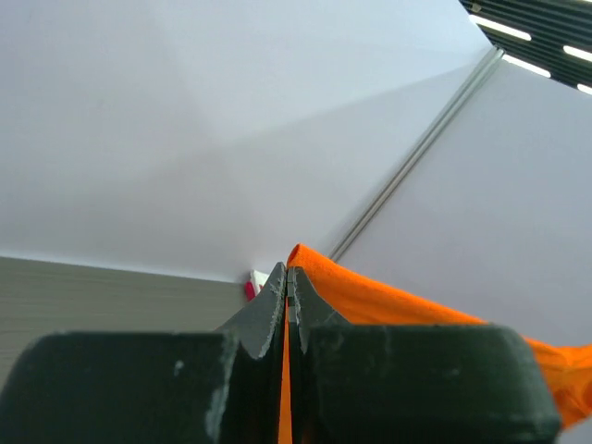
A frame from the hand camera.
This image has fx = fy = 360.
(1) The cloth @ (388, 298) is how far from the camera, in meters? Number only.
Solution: 0.183
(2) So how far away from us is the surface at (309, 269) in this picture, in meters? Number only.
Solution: 0.168
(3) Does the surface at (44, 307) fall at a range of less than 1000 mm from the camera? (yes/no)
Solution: Yes.
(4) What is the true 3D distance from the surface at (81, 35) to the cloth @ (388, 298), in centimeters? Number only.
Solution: 64.8
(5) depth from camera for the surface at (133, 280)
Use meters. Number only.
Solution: 0.888
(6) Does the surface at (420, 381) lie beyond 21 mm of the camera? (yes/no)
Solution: Yes.
